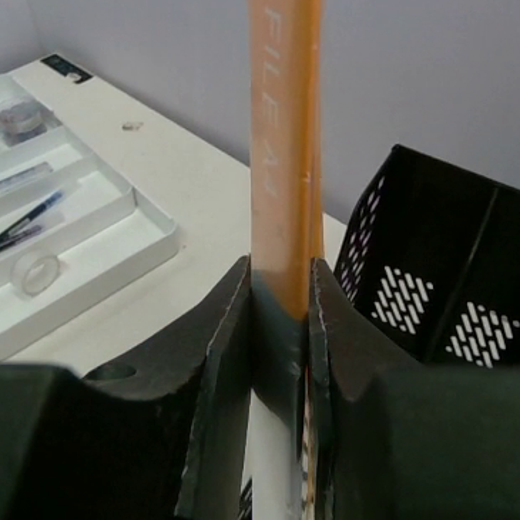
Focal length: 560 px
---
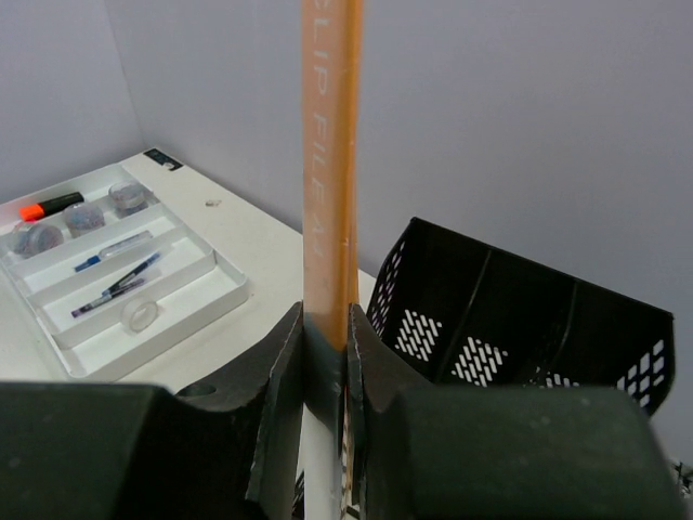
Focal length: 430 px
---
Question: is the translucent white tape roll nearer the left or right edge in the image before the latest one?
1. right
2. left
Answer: 2

